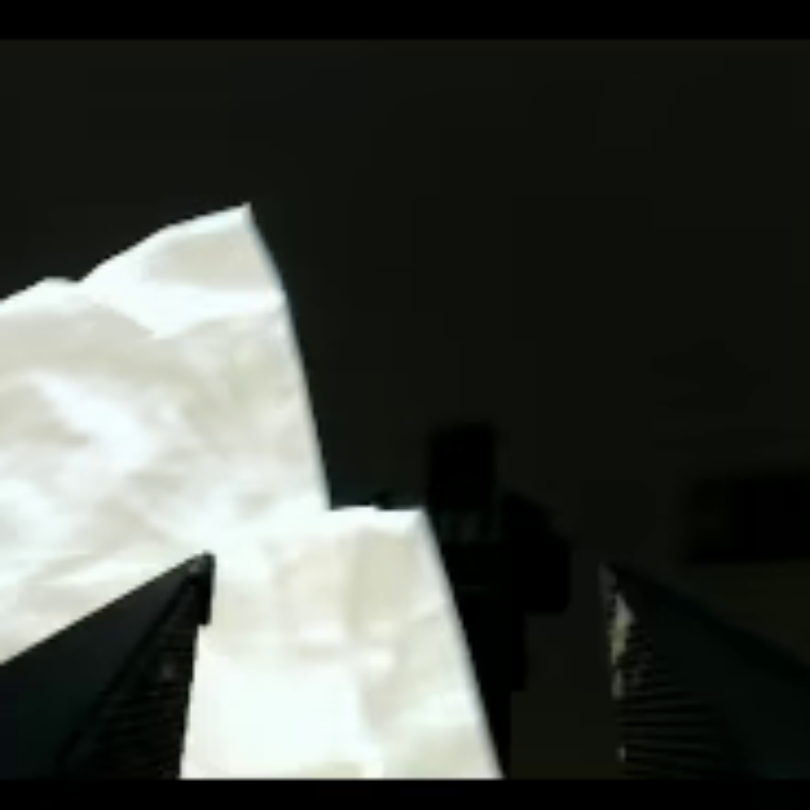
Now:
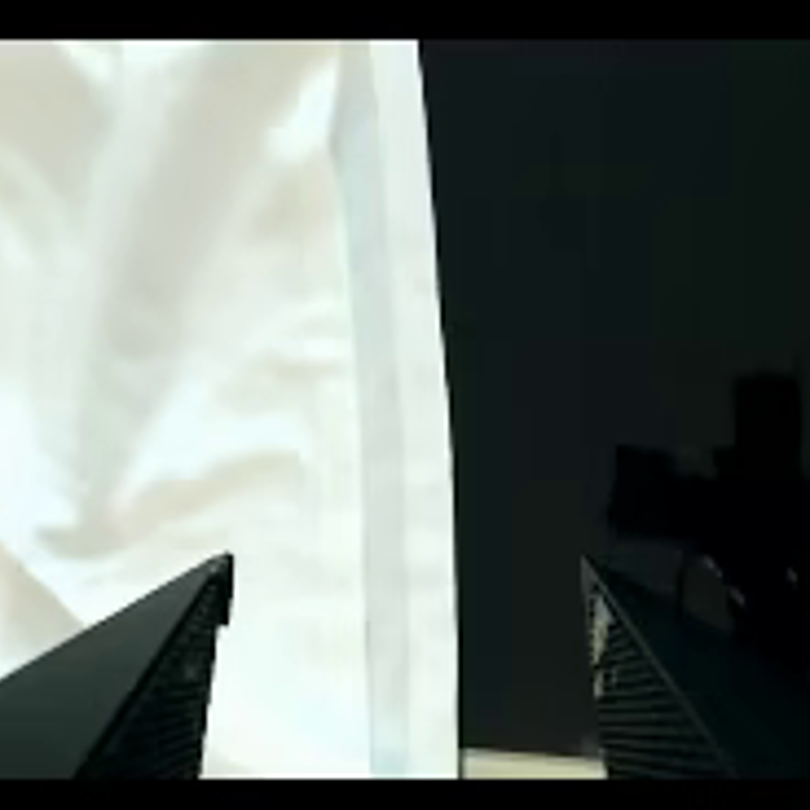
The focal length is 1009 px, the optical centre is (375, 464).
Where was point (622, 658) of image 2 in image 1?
on the gripper
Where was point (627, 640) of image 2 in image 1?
on the gripper
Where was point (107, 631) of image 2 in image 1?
on the gripper
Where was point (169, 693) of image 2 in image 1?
on the gripper
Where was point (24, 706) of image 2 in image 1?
on the gripper
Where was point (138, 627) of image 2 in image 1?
on the gripper
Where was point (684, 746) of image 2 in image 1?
on the gripper
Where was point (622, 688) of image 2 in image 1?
on the gripper
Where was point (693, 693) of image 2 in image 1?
on the gripper
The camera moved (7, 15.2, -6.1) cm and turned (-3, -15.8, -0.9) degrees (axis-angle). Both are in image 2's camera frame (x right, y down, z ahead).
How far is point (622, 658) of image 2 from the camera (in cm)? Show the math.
In image 1: it moves with the camera, so can't triangulate
Estimated depth ≈ 14.3 cm
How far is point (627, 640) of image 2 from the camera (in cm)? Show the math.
In image 1: it moves with the camera, so can't triangulate
Estimated depth ≈ 14.1 cm
